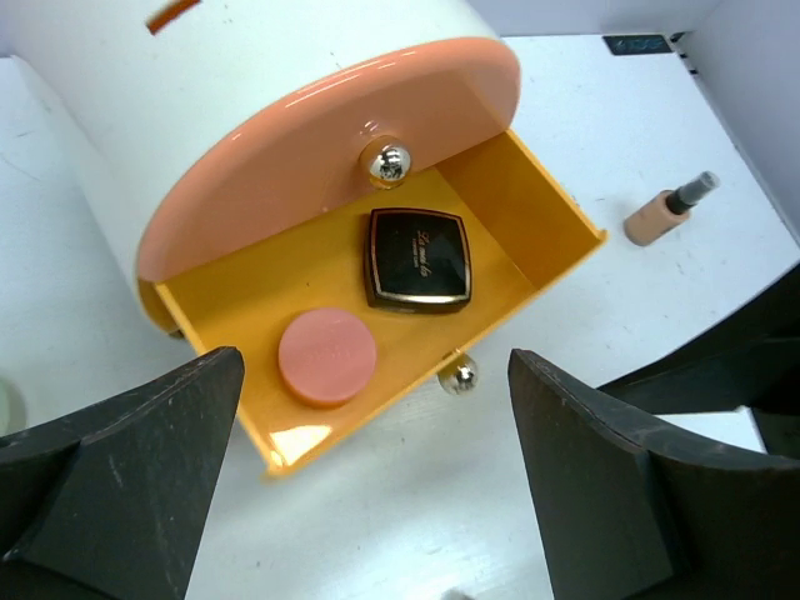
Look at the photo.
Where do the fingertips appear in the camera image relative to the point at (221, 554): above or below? above
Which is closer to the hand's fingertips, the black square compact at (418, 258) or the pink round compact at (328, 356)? the pink round compact
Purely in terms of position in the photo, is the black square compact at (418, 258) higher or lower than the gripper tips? higher
